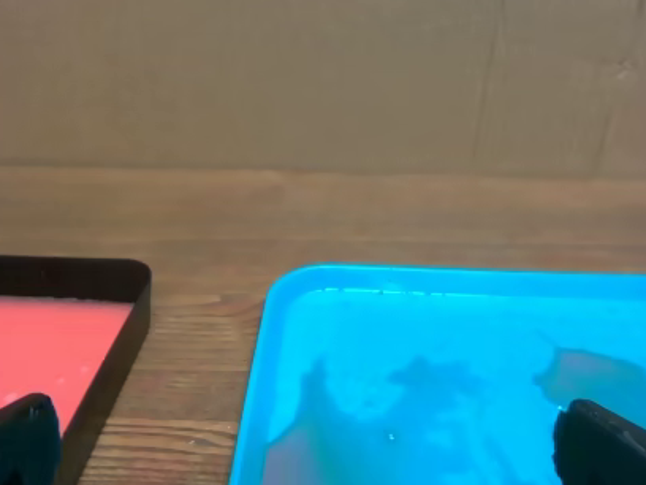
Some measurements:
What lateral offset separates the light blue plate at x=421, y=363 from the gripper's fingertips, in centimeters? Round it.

Right: 7 centimeters.

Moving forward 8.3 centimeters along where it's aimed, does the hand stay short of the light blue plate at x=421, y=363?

Yes.

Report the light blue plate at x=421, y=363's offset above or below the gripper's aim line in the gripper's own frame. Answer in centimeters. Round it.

Down: 15 centimeters.

